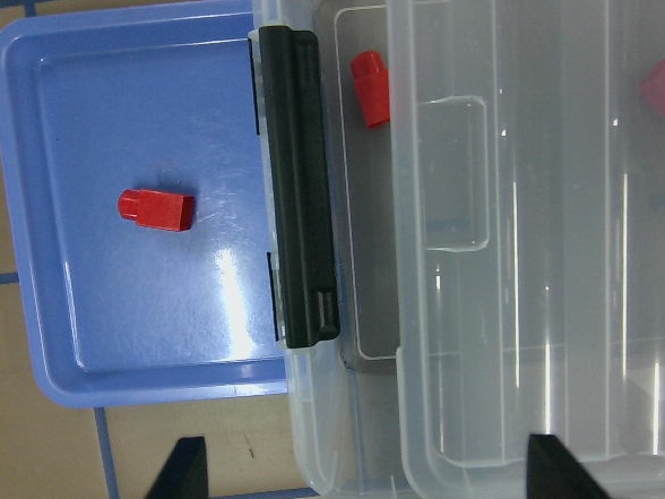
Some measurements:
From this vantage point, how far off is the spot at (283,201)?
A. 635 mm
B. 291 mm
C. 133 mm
B. 291 mm
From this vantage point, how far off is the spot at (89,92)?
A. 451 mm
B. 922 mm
A. 451 mm
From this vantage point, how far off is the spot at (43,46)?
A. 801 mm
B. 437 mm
B. 437 mm
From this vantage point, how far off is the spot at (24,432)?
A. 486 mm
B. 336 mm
A. 486 mm
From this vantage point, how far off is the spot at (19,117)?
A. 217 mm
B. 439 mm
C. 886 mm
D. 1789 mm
B. 439 mm
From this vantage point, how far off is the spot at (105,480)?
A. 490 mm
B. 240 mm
A. 490 mm
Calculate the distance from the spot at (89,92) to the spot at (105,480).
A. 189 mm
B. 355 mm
B. 355 mm
